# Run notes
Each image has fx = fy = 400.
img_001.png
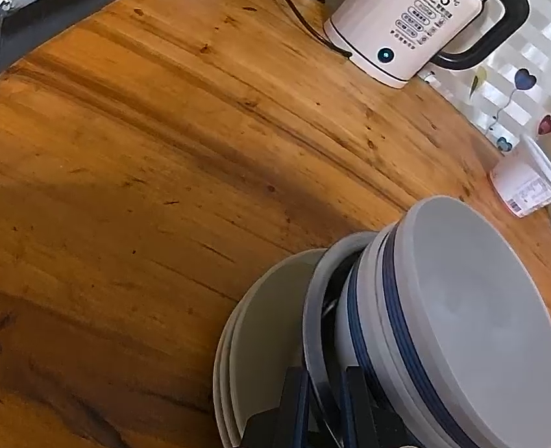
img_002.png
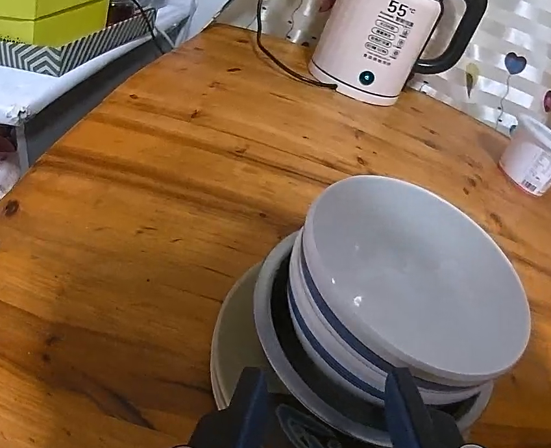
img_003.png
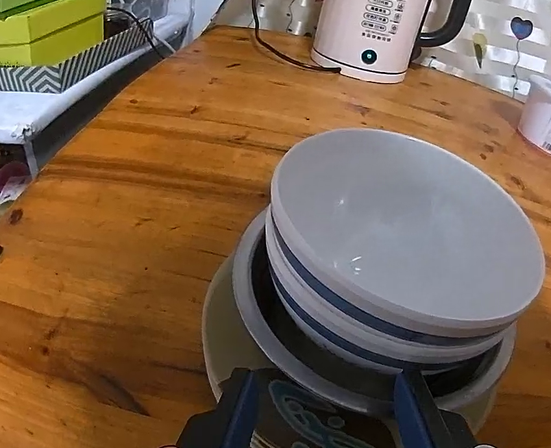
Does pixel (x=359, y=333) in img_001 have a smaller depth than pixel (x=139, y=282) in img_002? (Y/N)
Y

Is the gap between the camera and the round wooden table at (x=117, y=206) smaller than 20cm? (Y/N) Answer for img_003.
N

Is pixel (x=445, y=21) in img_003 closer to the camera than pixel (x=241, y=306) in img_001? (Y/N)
N

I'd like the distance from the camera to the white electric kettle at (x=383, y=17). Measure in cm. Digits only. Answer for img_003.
46.2

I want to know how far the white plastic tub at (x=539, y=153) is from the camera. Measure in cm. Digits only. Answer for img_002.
46.6

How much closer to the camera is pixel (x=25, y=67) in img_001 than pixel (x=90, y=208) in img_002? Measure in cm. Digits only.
5.9

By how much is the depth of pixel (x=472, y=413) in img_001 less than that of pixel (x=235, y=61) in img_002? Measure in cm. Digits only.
43.1

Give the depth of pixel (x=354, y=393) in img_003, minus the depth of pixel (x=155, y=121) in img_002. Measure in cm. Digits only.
-23.8

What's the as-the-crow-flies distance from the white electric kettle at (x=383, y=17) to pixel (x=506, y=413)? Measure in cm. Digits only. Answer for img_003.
47.3

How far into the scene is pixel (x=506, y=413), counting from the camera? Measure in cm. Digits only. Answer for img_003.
18.2

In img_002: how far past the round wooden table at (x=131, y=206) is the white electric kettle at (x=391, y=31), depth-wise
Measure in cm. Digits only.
19.4

